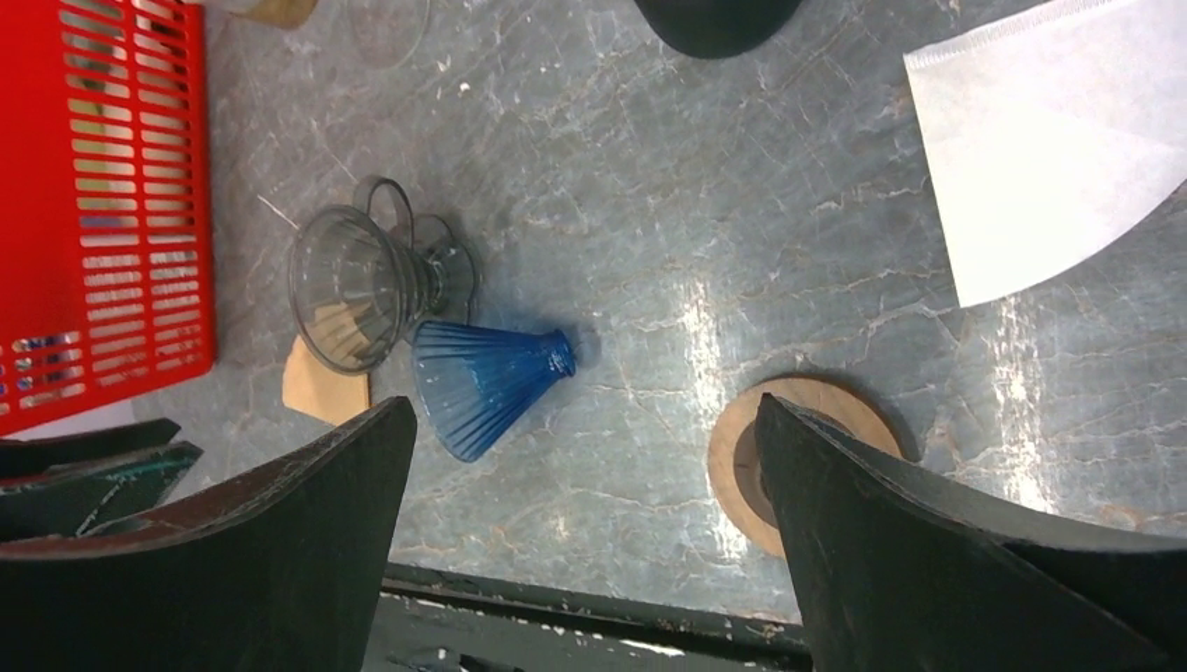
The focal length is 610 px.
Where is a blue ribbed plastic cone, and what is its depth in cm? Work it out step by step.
Pixel: (487, 370)
Edges: (486, 451), (495, 331)
Size in pixels = sqrt((495 - 486)^2 + (451 - 331)^2) = 120 px
Real size ≈ 7.4 cm
Depth = focal length * real size / size in pixels = 610 * 7.4 / 120 = 37.6 cm
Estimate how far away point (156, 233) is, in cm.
53.4
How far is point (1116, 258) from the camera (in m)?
0.25
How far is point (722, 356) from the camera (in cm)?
33.7
